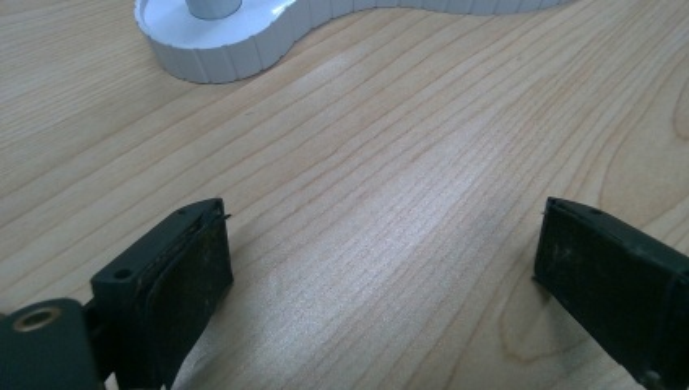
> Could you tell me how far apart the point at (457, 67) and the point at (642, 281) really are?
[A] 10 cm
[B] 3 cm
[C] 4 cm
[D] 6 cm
[A]
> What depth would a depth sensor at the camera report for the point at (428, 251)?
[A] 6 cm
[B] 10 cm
[B]
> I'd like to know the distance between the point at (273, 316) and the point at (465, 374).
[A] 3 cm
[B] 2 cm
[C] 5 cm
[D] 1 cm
[C]
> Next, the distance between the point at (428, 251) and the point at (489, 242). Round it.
2 cm
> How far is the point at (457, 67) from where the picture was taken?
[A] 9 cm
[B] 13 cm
[B]
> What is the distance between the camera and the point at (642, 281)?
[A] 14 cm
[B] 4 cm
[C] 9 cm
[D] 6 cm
[D]
